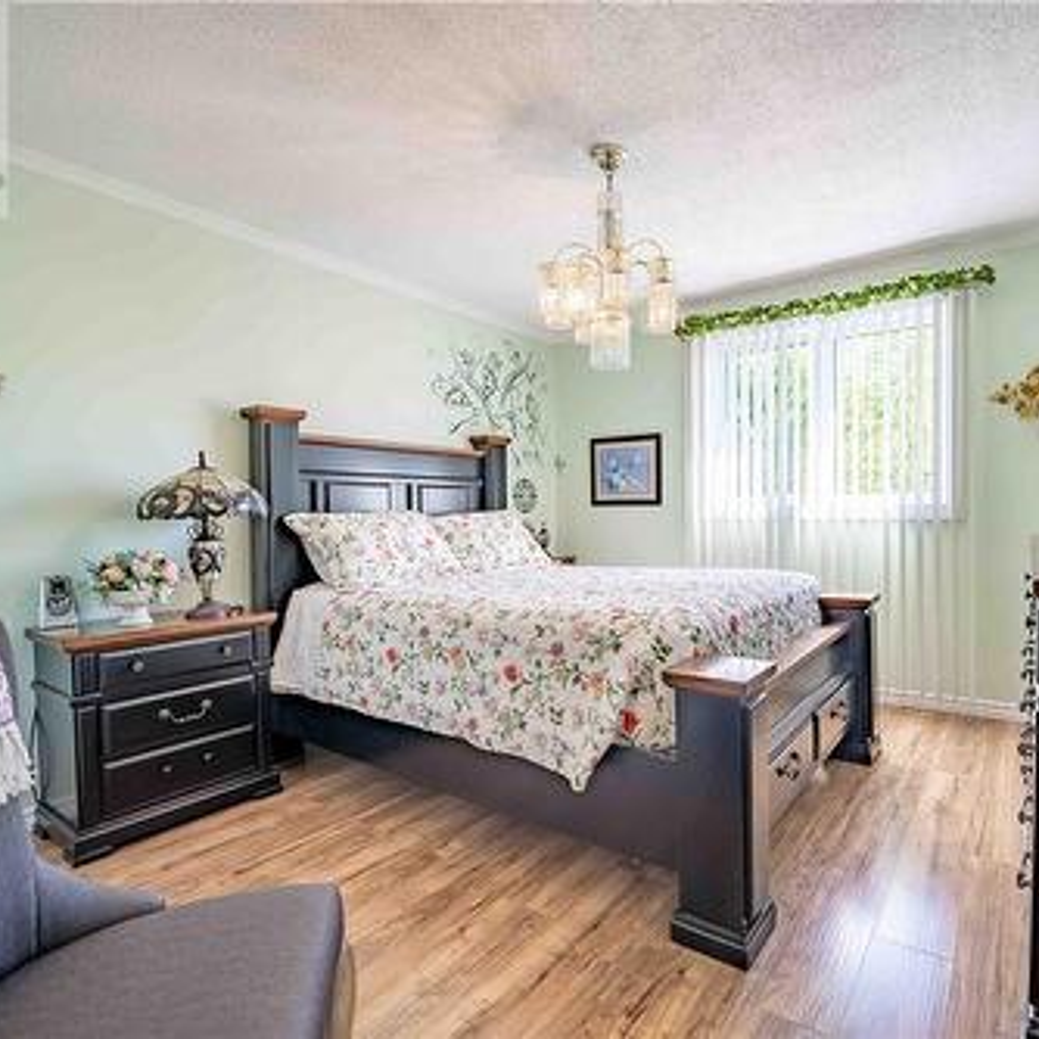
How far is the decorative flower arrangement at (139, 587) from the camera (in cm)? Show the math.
Edge pixels: (87, 581), (179, 581)
Real span ≈ 35.6 cm
Span in pixels = 179 - 87 = 92 px
Focal length ≈ 660 px
Depth = focal length · real span / span in pixels = 660 · 35.6 / 92 = 255.4 cm
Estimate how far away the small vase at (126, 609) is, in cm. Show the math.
Edge pixels: (107, 605), (153, 605)
Real span ≈ 17.5 cm
Span in pixels = 153 - 107 = 46 px
Depth = focal length · real span / span in pixels = 660 · 17.5 / 46 = 251.1 cm
